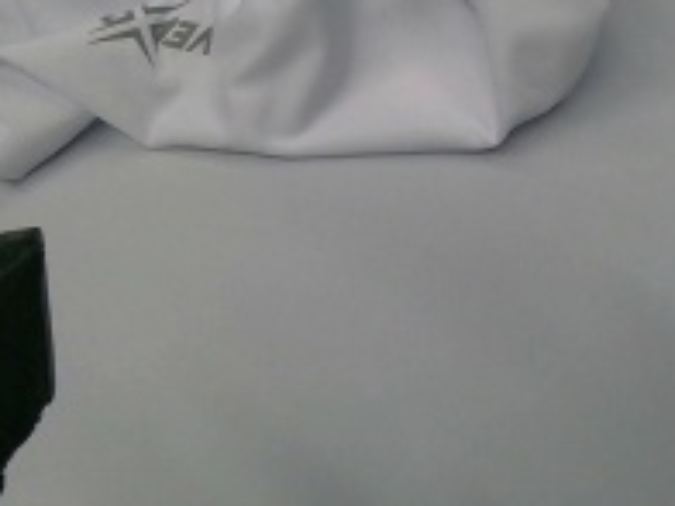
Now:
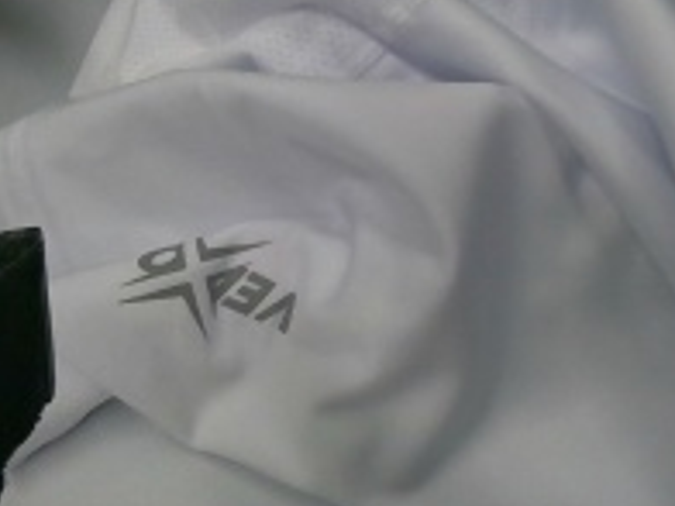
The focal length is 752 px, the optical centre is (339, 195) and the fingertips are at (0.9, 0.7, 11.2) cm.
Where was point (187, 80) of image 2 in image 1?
out of view
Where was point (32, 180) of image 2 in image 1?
out of view
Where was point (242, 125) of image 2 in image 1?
out of view
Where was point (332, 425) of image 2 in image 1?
[242, 92]
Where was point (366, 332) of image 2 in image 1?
[259, 24]
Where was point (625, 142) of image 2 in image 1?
out of view
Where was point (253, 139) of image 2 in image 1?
out of view
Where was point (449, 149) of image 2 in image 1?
out of view
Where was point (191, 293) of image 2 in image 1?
[140, 35]
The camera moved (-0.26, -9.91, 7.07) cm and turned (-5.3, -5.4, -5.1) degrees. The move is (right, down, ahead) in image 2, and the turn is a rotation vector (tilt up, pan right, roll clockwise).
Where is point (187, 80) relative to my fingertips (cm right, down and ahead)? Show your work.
Match in image 1: out of view, so can't triangulate
Depth by eye ≈ 17.0 cm
Right of the camera = (x - centre x) · depth / focal length = (187 - 339) · 17.0 / 752 = -3.4 cm
Down from the camera = (y - centre y) · depth / focal length = (80 - 195) · 17.0 / 752 = -2.6 cm
Offset = (right, down, depth) - fingertips = (-3.4, -2.6, 17.0) - (0.9, 0.7, 11.2) = (-4.3, -3.3, 5.8) cm
If I closed now, would that point be between the fingertips? no
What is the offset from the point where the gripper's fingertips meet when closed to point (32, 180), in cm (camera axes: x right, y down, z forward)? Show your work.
Match in image 1: out of view, so can't triangulate
Depth by eye ≈ 19.2 cm
Right of the camera = (x - centre x) · depth / focal length = (32 - 339) · 19.2 / 752 = -7.8 cm
Down from the camera = (y - centre y) · depth / focal length = (180 - 195) · 19.2 / 752 = -0.4 cm
Offset = (right, down, depth) - fingertips = (-7.8, -0.4, 19.2) - (0.9, 0.7, 11.2) = (-8.7, -1.1, 8.0) cm
If I closed now, would that point be between the fingertips? no
